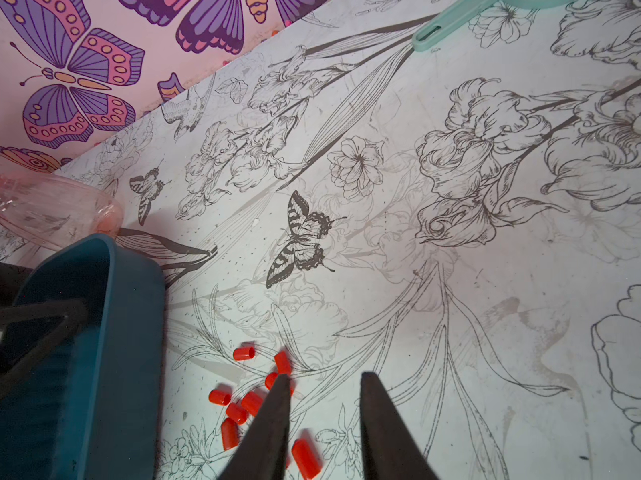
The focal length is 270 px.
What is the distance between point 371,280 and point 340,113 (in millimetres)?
167

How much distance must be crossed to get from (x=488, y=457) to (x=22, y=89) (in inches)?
28.08

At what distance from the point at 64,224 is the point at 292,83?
12.87 inches

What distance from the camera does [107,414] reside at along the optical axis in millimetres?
200

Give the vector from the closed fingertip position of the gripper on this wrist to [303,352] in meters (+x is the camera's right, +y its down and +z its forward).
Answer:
(-0.016, 0.034, 0.119)

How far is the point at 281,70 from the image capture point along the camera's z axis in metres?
0.341

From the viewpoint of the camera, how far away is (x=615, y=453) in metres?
0.134

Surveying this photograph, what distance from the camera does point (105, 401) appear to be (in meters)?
0.200

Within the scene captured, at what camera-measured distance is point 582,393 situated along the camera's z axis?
5.69 inches

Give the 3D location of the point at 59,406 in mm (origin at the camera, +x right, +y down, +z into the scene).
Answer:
(-274, 163, 292)

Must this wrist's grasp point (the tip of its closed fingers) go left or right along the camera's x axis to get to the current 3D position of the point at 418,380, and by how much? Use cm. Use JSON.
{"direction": "right", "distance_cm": 6.2}

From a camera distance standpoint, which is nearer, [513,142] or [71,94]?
[513,142]

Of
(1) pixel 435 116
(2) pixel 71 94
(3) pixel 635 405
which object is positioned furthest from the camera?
(2) pixel 71 94

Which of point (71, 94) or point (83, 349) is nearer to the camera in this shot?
point (83, 349)

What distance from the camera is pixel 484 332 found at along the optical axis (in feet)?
0.559

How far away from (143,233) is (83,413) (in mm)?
188

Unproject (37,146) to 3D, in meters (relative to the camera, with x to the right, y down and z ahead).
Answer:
(-0.539, -0.167, 0.520)

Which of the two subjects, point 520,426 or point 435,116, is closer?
point 520,426

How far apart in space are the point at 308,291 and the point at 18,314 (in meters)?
0.212

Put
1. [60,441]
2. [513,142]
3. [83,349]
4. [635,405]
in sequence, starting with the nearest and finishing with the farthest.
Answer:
1. [635,405]
2. [513,142]
3. [60,441]
4. [83,349]

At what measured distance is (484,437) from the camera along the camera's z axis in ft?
0.510

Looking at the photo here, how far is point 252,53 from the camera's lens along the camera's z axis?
380 mm

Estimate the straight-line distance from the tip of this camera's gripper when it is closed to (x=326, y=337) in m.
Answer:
0.117

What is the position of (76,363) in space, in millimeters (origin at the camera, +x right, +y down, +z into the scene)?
(-275, 129, 312)

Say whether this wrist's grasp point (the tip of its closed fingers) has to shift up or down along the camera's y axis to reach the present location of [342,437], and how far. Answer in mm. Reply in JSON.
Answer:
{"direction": "down", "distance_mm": 76}

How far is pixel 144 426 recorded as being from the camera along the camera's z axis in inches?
8.88

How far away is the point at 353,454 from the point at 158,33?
1.720 ft
